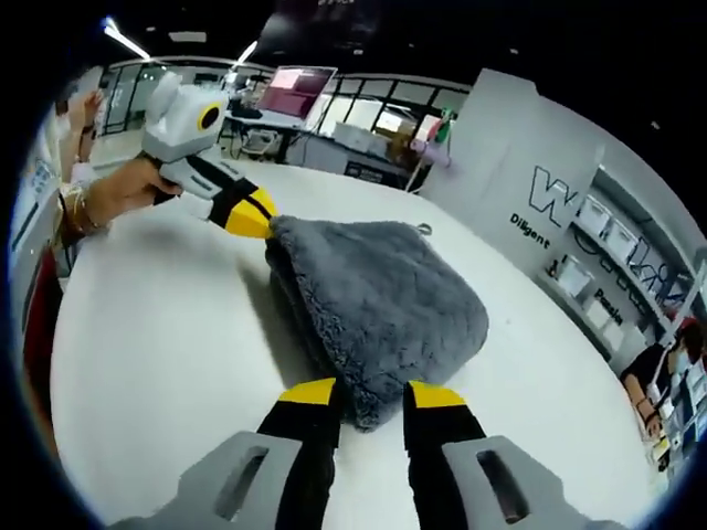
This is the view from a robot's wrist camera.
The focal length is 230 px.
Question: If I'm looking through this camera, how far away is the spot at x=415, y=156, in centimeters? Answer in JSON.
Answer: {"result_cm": 260.0}

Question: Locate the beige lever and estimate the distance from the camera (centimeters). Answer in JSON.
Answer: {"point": null, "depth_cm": null}

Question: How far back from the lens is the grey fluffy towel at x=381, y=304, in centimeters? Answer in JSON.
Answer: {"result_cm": 17.0}

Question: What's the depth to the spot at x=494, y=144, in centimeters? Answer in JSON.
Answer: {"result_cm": 204.0}

